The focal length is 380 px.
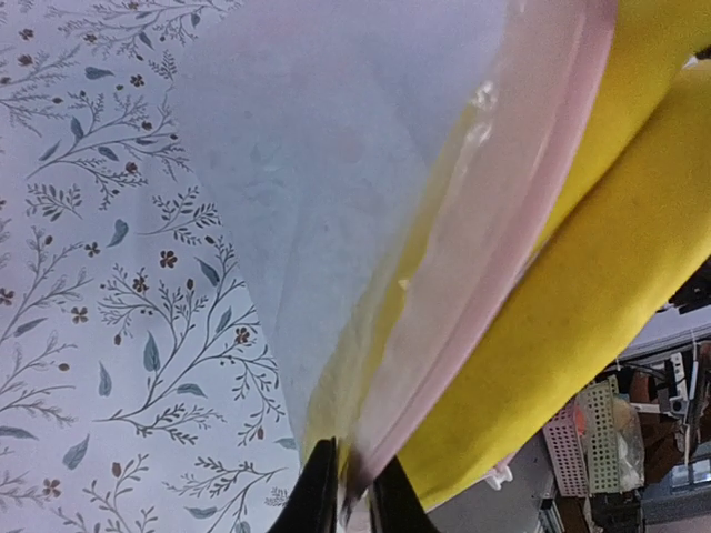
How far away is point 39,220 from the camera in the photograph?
227mm

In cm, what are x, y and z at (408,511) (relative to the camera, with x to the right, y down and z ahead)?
(1.1, 4.7, 6.0)

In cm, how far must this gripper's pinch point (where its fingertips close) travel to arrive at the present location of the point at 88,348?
24.2

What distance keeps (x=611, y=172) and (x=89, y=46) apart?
45.2cm

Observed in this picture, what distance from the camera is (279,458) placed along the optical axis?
31.3 cm

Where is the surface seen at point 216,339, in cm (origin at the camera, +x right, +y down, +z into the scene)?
(-11.9, 6.8, 31.3)

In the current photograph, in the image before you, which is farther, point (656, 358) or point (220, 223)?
point (656, 358)

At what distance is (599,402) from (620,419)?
0.073 m

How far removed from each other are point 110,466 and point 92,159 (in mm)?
254

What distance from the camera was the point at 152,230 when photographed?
0.301 metres

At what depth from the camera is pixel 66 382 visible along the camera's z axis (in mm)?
211

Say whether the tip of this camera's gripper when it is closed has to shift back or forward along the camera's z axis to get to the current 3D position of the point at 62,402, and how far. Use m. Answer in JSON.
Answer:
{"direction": "forward", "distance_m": 0.110}

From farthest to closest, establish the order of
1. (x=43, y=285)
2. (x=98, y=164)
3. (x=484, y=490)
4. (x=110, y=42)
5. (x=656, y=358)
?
(x=656, y=358), (x=484, y=490), (x=110, y=42), (x=98, y=164), (x=43, y=285)

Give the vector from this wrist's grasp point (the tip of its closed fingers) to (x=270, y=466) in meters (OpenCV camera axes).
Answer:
(-0.074, 0.134, 0.209)

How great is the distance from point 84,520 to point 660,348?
942 millimetres

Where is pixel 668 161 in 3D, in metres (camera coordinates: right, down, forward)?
(0.084, -0.027, 0.074)

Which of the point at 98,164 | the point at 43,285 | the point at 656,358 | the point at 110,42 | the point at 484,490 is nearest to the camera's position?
the point at 43,285

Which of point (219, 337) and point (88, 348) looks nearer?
point (88, 348)

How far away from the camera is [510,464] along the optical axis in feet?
1.954

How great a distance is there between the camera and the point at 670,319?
58.5cm

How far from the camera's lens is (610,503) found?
2635 millimetres

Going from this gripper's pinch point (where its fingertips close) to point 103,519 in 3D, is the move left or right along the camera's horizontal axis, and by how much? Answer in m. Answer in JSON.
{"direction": "left", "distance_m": 0.181}

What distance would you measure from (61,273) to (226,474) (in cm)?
21.0

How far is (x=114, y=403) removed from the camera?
9.16 inches

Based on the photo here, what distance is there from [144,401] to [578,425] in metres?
0.813

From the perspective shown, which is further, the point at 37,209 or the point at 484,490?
the point at 484,490

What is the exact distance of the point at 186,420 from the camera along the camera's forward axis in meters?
0.268
